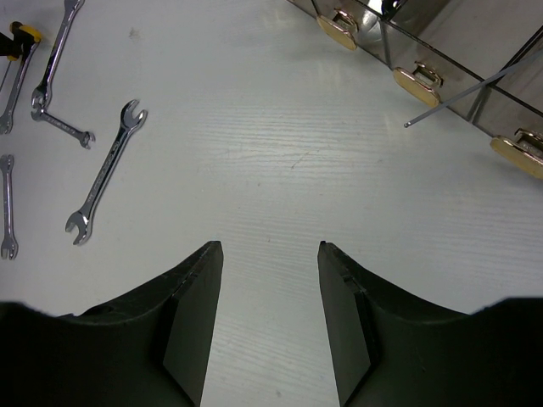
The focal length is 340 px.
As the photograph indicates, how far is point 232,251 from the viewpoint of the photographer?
312mm

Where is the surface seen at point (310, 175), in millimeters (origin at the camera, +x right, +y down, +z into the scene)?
(37, -23, 291)

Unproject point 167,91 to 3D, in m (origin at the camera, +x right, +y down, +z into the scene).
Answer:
(-0.111, -0.122, 0.367)

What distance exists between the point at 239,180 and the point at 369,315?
0.839 feet

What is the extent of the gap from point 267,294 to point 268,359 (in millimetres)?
54

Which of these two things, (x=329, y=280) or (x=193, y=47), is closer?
(x=329, y=280)

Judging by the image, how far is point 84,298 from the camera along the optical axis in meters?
0.380

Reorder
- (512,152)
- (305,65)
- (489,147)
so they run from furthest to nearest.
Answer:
(305,65) → (489,147) → (512,152)

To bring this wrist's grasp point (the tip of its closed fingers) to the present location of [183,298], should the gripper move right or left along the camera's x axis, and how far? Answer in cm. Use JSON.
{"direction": "left", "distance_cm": 2.3}

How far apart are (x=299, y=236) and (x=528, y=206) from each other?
0.167 meters

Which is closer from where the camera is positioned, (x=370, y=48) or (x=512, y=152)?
(x=512, y=152)

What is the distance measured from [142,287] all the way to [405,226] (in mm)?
215

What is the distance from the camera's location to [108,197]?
1.258 feet

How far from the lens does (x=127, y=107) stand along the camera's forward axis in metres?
0.382

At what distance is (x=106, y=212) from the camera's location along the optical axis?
0.382m

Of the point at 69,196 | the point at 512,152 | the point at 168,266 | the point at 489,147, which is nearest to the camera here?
the point at 512,152

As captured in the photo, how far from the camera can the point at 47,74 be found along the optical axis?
1.478ft

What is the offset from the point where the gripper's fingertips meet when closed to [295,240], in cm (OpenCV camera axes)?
(2.3, 1.2, 14.1)

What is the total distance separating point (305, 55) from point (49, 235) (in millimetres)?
373

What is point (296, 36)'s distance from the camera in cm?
31.3

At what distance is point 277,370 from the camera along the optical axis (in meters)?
0.282

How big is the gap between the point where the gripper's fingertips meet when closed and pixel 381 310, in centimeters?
8.2

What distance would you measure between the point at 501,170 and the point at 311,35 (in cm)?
19.6

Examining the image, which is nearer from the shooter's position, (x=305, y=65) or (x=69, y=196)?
(x=305, y=65)

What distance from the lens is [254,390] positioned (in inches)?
11.34

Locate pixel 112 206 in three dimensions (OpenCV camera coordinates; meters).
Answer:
(-0.178, 0.005, 0.379)

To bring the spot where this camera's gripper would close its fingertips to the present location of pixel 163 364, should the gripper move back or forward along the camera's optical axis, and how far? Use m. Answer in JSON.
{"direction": "back", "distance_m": 0.076}
